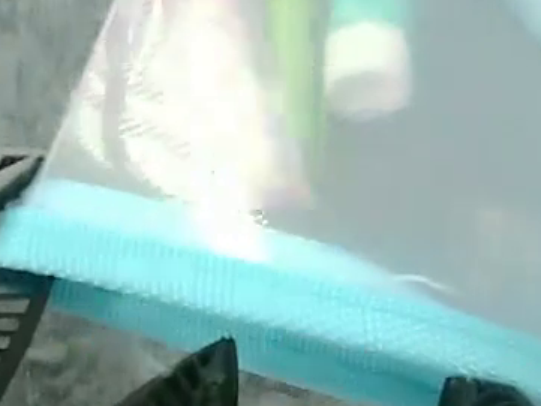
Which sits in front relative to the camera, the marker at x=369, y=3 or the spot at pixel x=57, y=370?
marker at x=369, y=3

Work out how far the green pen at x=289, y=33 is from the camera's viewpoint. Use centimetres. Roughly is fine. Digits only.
18

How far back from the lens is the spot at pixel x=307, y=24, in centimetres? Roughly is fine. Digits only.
18

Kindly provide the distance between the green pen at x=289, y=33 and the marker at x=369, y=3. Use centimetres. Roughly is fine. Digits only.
2

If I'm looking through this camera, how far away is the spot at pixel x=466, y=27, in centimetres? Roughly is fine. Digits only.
19

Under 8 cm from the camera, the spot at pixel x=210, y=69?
no

